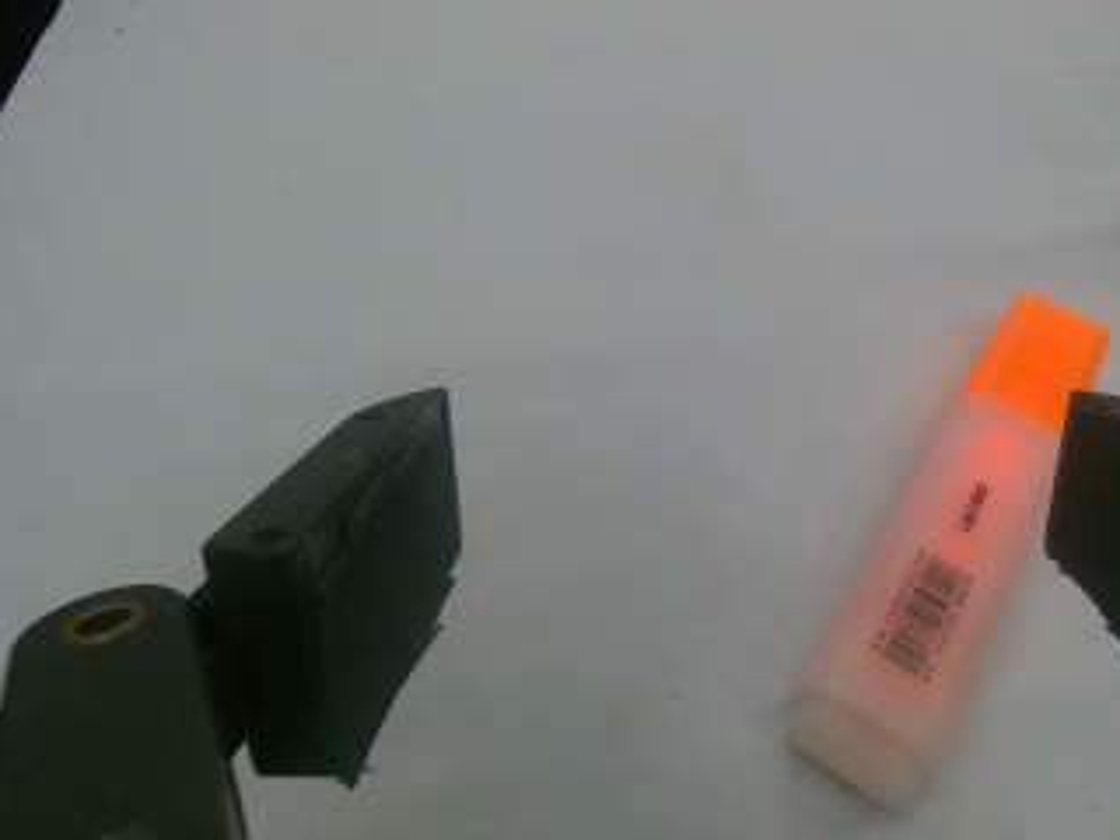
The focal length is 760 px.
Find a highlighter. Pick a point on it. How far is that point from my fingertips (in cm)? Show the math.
Where the fingertips would meet: pixel (744, 463), depth ~ 11.2 cm
Highlighter: pixel (957, 565), depth ~ 13.7 cm
Ahead = object depth - fingertip depth = 13.7 - 11.2 = 2.5 cm
Right of the fingertips ~ 4.1 cm
Down from the fingertips ~ 2.0 cm
Distance = sqrt(ahead**2 + right**2 + down**2) = sqrt(2.5**2 + 4.1**2 + 2.0**2) = 5.2 cm
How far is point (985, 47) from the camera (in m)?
0.288
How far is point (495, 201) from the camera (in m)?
0.210
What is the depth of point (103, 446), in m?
0.155
